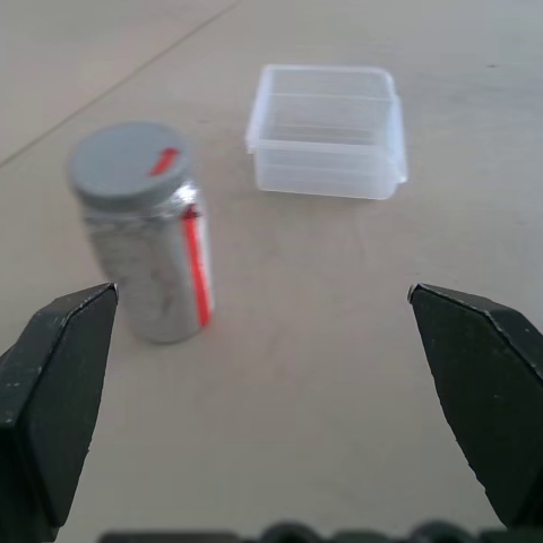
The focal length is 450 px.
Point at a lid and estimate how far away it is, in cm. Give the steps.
Position in the image: (128, 164)
Edges: (69, 173), (188, 159)
Size in pixels = √((188 − 69)² + (173 − 159)²) = 120 px
Actual size ≈ 4.5 cm
Distance = focal length × actual size ÷ size in pixels = 450 × 4.5 ÷ 120 = 16.9 cm
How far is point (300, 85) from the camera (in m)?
0.34
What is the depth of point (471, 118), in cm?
33.9
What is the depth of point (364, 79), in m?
0.32
